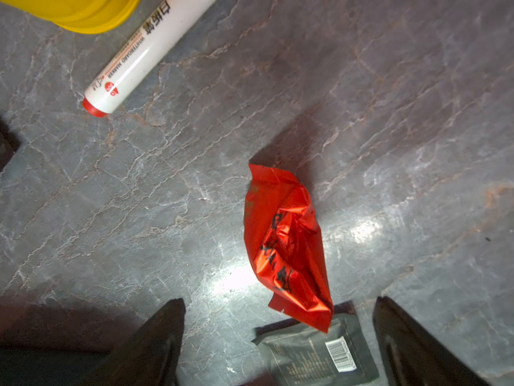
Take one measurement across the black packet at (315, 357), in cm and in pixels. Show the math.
Actual span ≈ 9.1 cm
Edge pixels: (268, 369), (367, 344)
Span in pixels = sqrt((367 - 268)^2 + (369 - 344)^2) = 102 px
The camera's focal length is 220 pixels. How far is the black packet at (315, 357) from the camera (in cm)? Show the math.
Depth = focal length * actual span / span in pixels = 220 * 9.1 / 102 = 19.6 cm
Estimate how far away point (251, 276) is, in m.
0.17
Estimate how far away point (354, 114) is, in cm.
13.4
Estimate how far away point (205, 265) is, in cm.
17.6
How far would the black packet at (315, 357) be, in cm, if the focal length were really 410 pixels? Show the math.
Depth = focal length * actual span / span in pixels = 410 * 9.1 / 102 = 36.6 cm
